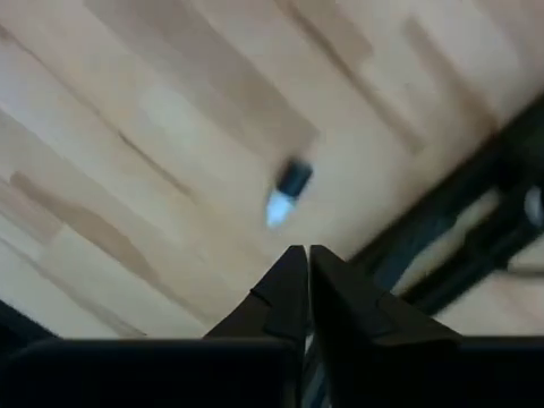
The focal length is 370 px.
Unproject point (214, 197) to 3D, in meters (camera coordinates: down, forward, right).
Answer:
(-0.004, 0.265, -0.041)

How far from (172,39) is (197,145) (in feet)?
0.221

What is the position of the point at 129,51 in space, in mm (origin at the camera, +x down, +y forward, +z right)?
(-95, 229, -88)

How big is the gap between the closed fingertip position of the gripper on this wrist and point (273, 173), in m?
0.153

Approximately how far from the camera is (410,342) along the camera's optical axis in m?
0.046

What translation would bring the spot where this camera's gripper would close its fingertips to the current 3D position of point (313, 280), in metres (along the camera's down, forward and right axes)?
(0.001, -0.017, -0.002)

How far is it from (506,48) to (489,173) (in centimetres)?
7.7

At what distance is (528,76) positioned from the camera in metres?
0.224

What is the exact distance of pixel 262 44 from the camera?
0.224 m

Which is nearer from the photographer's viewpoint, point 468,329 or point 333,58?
point 333,58

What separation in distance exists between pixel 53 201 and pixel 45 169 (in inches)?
0.95

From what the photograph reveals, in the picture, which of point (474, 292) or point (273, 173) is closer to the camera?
point (273, 173)

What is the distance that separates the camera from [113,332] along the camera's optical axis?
31.8cm

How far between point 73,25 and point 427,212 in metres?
0.256

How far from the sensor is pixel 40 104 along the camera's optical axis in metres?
0.244

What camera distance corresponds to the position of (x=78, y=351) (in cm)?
3.5

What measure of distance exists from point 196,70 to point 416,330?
0.214 meters

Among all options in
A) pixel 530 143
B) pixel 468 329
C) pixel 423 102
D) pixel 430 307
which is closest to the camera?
pixel 530 143

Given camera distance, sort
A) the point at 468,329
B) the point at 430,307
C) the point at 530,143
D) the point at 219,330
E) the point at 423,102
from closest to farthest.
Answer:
the point at 219,330 < the point at 530,143 < the point at 423,102 < the point at 430,307 < the point at 468,329

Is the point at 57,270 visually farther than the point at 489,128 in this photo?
Yes

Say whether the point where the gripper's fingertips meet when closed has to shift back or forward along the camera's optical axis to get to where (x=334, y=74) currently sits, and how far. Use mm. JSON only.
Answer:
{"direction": "forward", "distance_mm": 120}

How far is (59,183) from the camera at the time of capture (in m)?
0.265

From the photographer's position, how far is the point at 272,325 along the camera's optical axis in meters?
0.062

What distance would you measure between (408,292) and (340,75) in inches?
6.40

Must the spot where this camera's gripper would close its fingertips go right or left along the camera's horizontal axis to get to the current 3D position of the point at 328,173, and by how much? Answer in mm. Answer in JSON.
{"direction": "right", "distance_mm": 26}

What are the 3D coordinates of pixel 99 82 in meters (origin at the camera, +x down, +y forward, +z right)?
(-0.078, 0.237, -0.111)

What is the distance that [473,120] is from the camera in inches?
9.29
